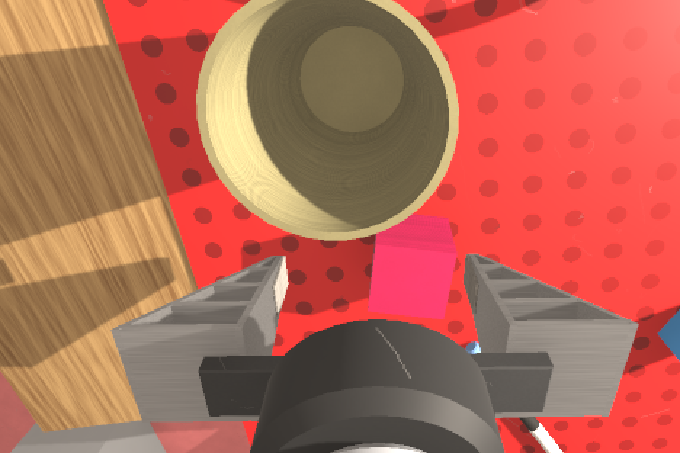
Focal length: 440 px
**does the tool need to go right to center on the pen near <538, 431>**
Yes

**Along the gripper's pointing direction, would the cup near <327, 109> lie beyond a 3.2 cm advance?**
Yes

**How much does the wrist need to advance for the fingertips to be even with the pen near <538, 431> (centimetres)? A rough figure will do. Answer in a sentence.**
Counting only the direction the gripper points, the pen near <538, 431> is ahead of the jaw tips by 6 cm.

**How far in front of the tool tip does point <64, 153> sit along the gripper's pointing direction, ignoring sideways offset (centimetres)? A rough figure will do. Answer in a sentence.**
The along-axis distance from the fingertips to point <64, 153> works out to 9 cm.

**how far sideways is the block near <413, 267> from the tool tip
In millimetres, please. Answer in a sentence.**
The off-center distance of the block near <413, 267> from the gripper centerline is 19 mm to the right.

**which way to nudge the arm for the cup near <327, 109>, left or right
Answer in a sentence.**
In this image, the cup near <327, 109> sits on the gripper's left.

